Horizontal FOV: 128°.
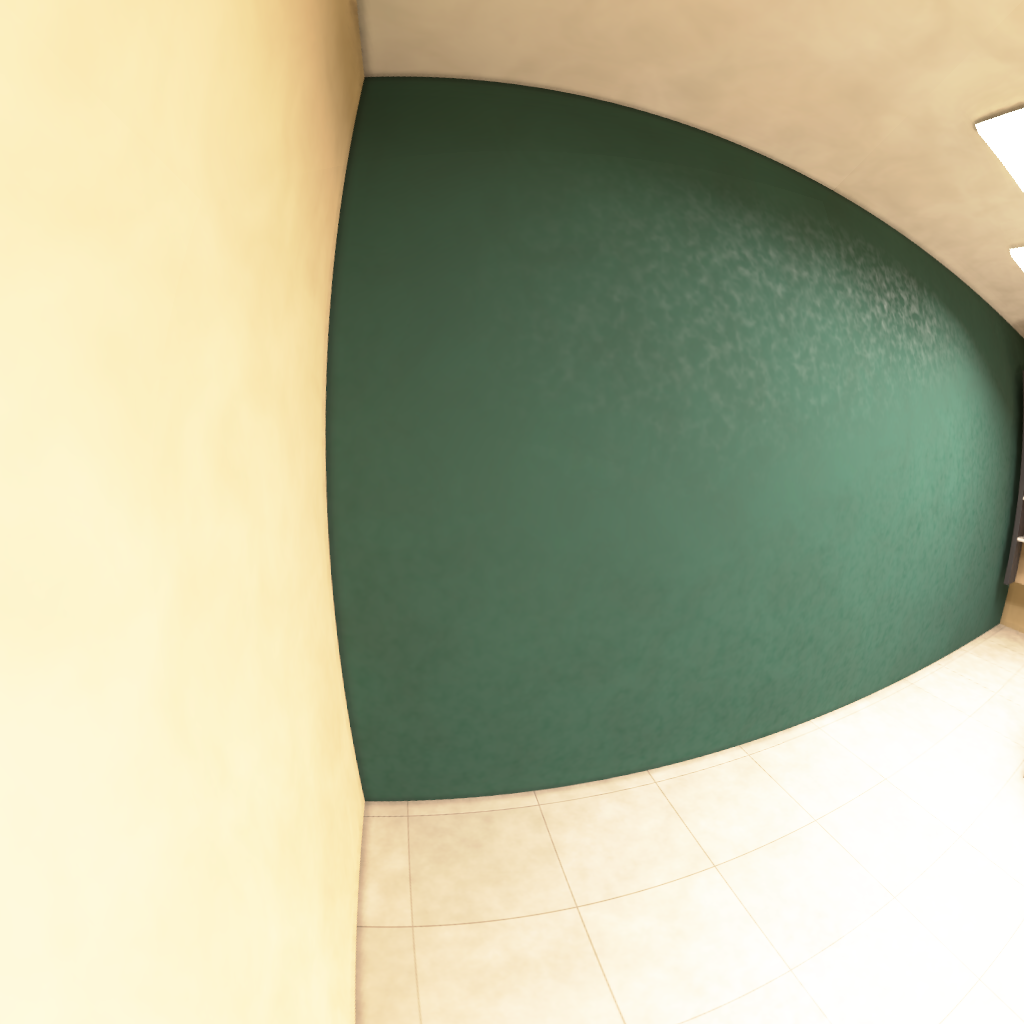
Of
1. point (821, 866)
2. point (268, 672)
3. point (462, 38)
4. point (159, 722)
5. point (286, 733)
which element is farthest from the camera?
point (821, 866)

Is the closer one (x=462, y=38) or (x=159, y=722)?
(x=159, y=722)

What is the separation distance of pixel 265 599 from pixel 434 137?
1711mm

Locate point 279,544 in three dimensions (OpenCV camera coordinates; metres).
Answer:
(-0.541, 0.076, 0.974)

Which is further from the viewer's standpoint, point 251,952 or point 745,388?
point 745,388

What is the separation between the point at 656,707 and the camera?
76.98 inches

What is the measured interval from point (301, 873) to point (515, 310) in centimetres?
181.3

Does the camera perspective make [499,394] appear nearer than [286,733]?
No

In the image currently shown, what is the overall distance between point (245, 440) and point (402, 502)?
2.736 feet

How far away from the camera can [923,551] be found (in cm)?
226.9

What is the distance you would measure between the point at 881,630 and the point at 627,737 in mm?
1943

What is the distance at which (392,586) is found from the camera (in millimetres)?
1620

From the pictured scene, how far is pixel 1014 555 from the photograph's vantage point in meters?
2.514

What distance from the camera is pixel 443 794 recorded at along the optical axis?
5.991 ft

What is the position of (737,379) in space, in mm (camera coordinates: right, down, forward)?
(964, -566, 1748)

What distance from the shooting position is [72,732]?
24.3 centimetres

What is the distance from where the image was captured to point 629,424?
66.42 inches

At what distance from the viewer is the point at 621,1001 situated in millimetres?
813

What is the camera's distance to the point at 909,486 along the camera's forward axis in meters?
2.123

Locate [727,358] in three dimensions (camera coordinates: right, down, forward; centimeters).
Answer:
(91.0, -64.9, 172.3)

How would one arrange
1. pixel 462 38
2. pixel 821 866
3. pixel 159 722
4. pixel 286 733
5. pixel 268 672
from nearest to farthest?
pixel 159 722 < pixel 268 672 < pixel 286 733 < pixel 462 38 < pixel 821 866

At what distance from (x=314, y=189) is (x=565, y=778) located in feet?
8.231

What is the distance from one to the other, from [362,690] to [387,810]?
64.3cm
